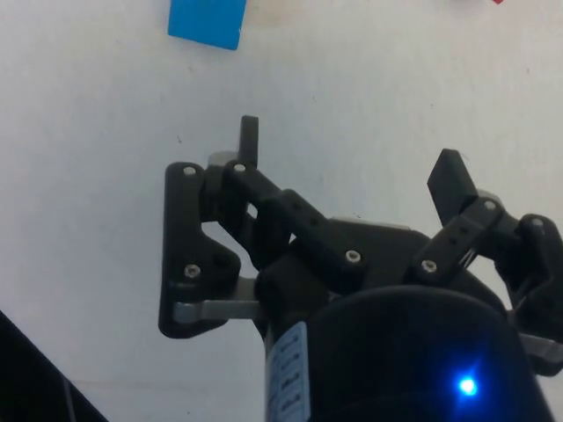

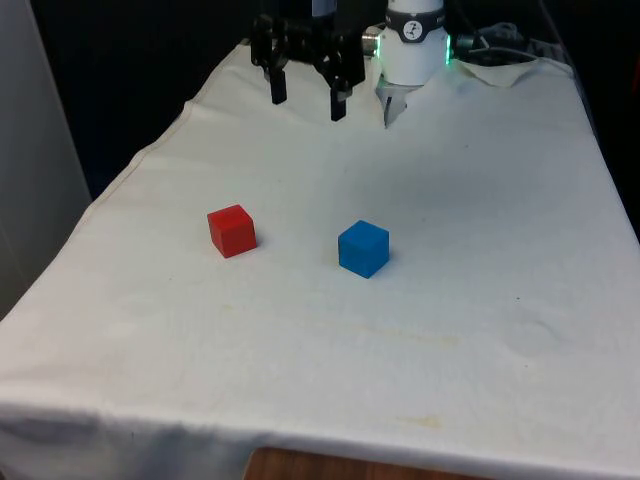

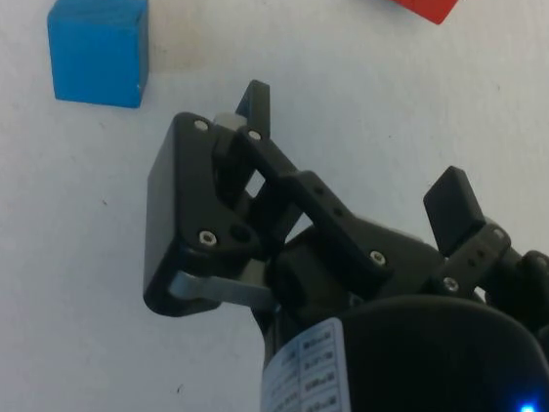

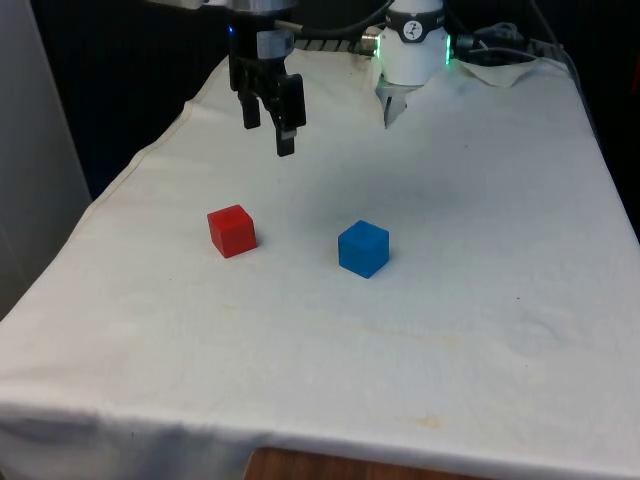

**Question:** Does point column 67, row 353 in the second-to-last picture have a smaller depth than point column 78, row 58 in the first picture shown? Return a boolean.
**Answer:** false

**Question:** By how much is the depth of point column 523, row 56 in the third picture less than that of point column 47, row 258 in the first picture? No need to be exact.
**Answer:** 172 millimetres

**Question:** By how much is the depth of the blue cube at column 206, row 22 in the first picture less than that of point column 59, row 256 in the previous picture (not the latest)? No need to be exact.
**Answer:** 132 millimetres

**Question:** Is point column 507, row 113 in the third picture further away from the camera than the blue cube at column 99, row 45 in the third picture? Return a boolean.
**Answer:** true

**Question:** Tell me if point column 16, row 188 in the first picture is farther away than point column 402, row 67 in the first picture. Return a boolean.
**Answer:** true

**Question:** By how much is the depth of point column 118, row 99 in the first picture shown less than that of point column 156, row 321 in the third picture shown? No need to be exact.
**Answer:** 94 millimetres

